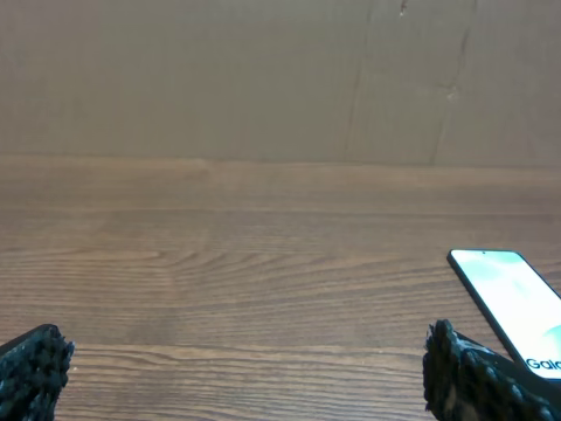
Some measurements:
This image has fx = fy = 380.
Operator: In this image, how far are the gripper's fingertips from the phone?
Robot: 325 millimetres
